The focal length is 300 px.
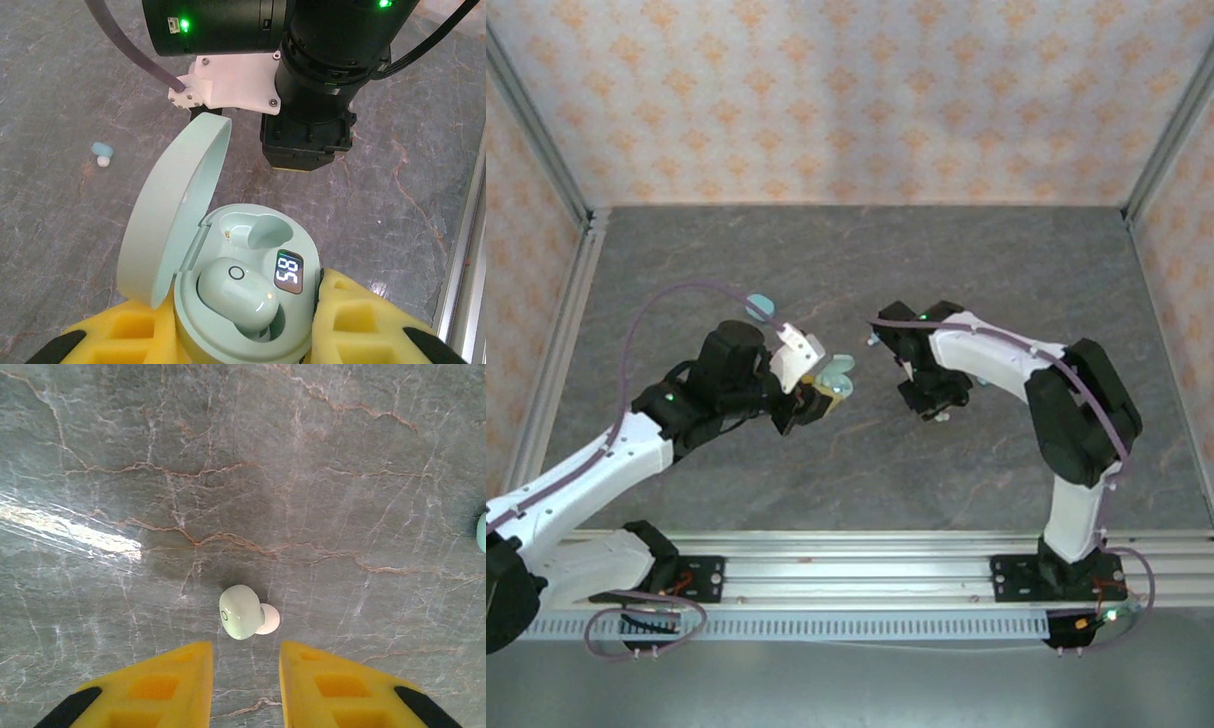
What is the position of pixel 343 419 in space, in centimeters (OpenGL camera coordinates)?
(3.1, 3.9, -9.3)

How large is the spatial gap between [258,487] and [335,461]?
0.091ft

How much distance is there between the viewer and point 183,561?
0.349 ft

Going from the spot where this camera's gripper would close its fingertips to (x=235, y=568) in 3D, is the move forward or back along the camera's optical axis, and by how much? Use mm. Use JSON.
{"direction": "forward", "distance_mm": 19}

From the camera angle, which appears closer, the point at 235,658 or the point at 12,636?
the point at 12,636

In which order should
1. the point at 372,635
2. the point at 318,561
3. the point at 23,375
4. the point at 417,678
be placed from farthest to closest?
the point at 417,678, the point at 372,635, the point at 318,561, the point at 23,375

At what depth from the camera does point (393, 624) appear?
0.474 feet

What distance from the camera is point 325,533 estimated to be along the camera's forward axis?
112 mm

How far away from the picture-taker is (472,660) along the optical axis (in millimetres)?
173

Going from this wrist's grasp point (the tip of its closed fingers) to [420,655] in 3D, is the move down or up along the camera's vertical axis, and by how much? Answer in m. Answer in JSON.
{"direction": "down", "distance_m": 0.026}

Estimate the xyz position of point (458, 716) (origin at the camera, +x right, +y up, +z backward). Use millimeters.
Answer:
(146, -119, -203)

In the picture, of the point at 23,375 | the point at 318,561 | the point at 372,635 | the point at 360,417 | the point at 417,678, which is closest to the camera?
the point at 23,375

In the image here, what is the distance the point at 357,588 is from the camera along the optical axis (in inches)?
5.07

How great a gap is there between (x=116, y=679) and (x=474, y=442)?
5.36 inches

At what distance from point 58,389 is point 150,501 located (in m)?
0.04

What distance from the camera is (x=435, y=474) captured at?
0.11 metres

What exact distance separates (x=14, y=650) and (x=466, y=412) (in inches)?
7.23

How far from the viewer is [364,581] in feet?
0.42

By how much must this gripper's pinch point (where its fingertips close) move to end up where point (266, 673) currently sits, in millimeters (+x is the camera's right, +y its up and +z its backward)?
(9, -28, -51)

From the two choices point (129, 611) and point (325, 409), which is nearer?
point (325, 409)

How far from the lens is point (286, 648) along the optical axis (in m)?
0.08

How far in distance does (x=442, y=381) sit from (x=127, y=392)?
0.10m

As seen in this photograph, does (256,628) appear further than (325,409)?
Yes

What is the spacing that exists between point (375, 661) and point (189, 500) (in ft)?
0.43

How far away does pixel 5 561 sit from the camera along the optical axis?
94mm

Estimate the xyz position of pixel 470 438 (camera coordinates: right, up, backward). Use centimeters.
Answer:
(8.0, 3.7, -10.5)

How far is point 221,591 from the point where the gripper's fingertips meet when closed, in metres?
0.03
